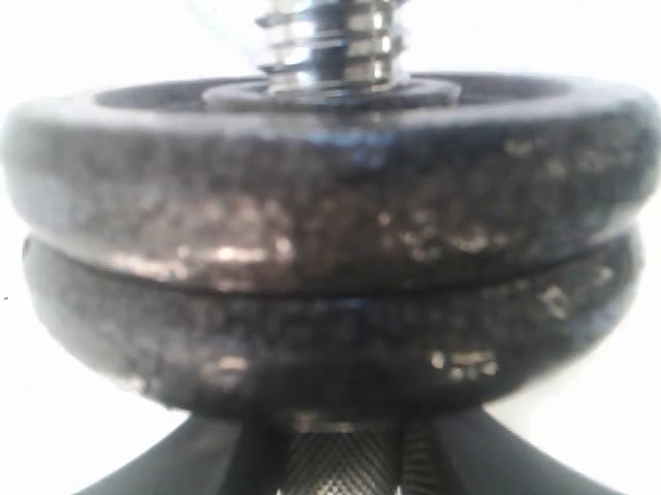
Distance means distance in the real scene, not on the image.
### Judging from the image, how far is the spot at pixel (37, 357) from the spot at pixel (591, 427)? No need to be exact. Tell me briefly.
About 205 millimeters.

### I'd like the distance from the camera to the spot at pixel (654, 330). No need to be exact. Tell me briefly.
About 209 millimeters.

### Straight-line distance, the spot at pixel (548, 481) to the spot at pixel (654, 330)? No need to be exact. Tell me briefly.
Looks like 183 millimeters.

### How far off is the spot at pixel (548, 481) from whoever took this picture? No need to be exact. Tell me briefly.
Approximately 60 millimeters.

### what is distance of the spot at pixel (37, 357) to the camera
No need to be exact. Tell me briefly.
Depth: 168 millimeters.

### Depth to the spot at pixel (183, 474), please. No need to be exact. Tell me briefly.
That's 63 millimeters.

